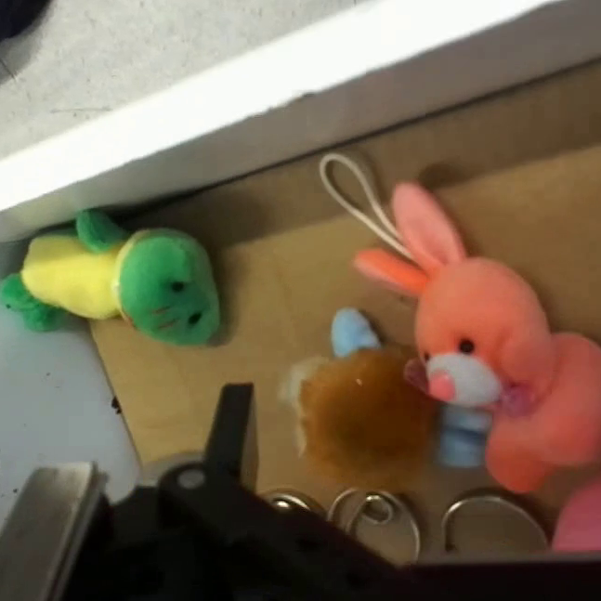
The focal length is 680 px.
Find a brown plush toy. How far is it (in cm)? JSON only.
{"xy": [369, 419], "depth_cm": 20.3}
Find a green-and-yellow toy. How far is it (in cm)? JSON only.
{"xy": [132, 280], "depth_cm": 21.0}
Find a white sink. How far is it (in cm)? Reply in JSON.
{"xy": [206, 122], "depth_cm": 13.8}
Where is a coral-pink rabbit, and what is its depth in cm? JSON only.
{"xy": [559, 390], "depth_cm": 17.5}
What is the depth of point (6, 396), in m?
0.234
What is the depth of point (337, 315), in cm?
21.3
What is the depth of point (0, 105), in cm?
91.8
